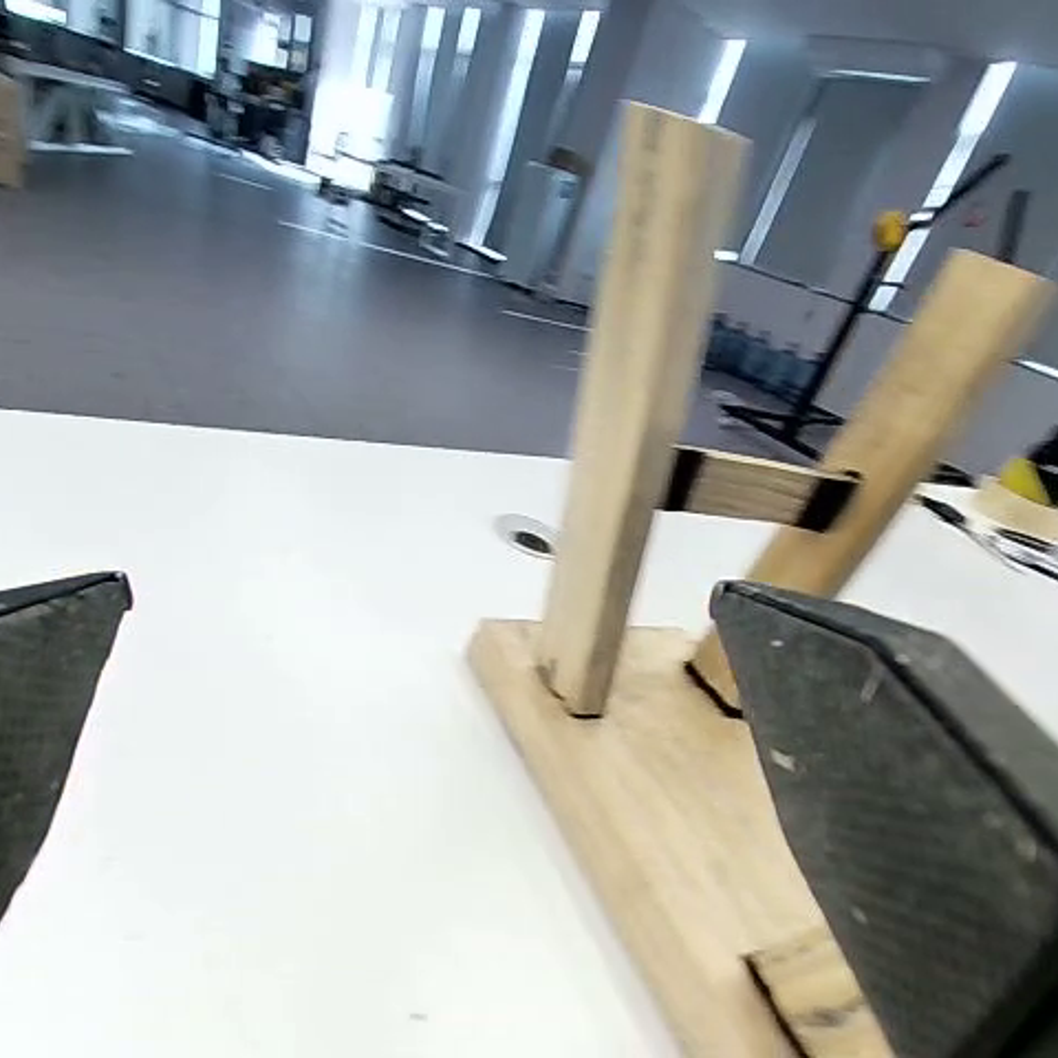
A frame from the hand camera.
Q: Please, the length of the wooden leg located at x=679, y=166, in mm? Roughly is fine. Just the number.
A: 213
